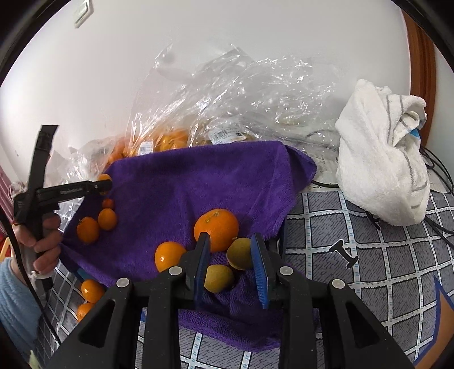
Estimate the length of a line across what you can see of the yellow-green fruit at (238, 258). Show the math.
Physical size ≈ 2.5 cm
Edge pixels: (237, 238), (240, 270)
Size in pixels = √((240 - 237)² + (270 - 238)²) = 32 px
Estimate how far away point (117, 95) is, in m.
0.339
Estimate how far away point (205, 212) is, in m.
0.195
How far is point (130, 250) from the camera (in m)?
0.180
